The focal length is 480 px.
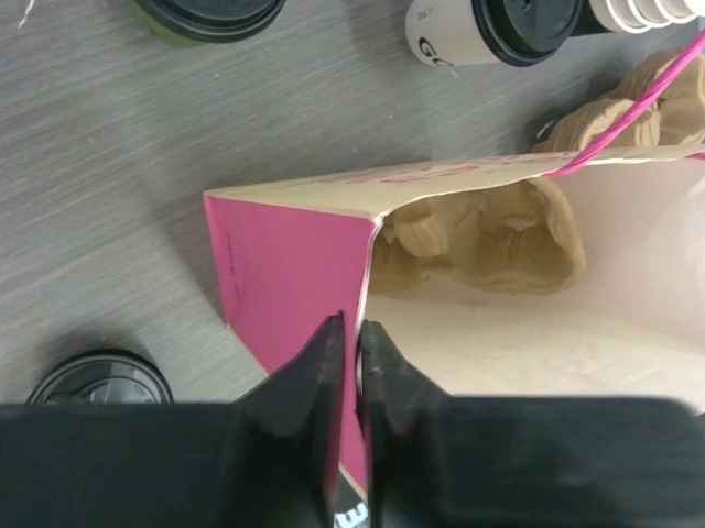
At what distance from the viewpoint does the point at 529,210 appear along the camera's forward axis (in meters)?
0.302

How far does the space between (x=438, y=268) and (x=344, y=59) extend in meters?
0.186

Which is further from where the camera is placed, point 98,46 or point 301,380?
point 98,46

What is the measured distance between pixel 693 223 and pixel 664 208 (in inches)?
0.64

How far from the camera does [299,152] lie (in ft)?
1.253

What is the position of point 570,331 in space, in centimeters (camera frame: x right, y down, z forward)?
(12.8, 4.0, 27.7)

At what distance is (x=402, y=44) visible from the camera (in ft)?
1.325

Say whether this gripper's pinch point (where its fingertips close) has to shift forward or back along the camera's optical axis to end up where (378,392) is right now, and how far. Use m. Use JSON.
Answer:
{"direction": "back", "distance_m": 0.064}

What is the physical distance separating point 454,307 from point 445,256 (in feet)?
0.130

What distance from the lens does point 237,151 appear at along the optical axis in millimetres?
361

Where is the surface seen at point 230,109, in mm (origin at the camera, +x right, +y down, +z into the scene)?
(-90, -114, 352)

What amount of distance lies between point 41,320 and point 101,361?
0.183 feet

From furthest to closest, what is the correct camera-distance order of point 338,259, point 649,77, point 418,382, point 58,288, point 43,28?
point 649,77, point 58,288, point 43,28, point 338,259, point 418,382

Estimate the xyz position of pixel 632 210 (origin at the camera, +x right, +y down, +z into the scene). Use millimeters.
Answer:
(160, -30, 268)

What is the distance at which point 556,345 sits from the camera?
26.6 cm

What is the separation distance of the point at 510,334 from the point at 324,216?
7.17 inches

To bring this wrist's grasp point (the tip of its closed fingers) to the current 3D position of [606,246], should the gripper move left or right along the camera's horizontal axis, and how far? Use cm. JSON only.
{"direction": "right", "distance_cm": 15.2}

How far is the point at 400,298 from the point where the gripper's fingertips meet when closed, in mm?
201

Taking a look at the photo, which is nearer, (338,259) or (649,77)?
(338,259)

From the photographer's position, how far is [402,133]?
421 mm

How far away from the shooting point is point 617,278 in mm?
281

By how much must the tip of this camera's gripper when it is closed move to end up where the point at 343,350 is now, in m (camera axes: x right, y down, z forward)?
(-0.002, 0.002, -0.033)

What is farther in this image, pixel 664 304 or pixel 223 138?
pixel 223 138

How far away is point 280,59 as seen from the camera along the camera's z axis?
14.20 inches

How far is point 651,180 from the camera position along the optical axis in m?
0.259

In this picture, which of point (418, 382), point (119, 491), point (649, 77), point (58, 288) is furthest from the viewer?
point (649, 77)

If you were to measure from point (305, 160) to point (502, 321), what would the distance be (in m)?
0.200
